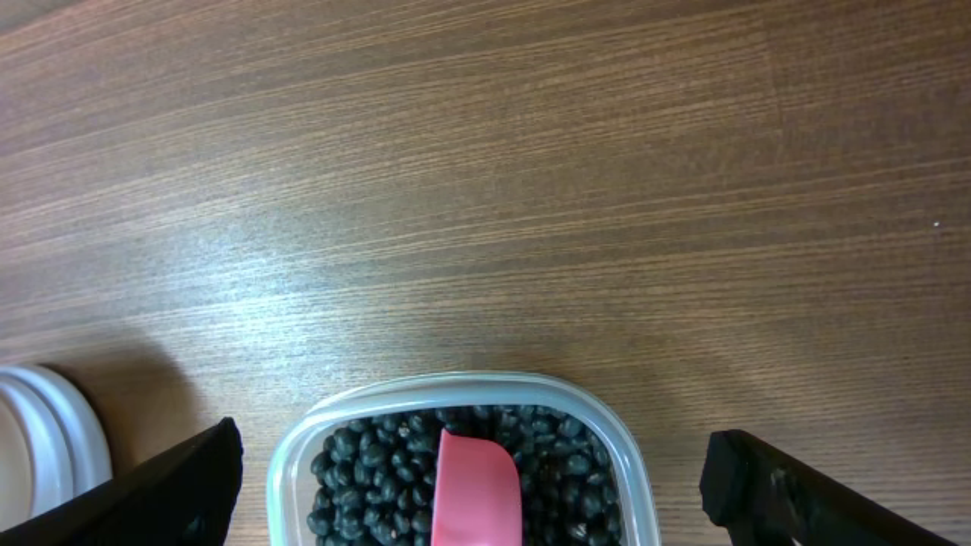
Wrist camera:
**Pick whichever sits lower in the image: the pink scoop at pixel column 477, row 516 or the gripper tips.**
the pink scoop at pixel column 477, row 516

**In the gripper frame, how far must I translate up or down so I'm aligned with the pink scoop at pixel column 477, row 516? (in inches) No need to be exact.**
down 4in

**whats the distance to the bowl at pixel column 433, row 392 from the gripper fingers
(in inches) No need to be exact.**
roughly 4in

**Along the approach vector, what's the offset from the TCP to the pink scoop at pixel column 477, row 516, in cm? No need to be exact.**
roughly 6cm

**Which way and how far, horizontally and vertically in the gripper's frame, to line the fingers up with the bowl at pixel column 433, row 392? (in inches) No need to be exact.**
left 1in and down 2in

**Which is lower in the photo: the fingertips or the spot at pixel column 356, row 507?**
the spot at pixel column 356, row 507

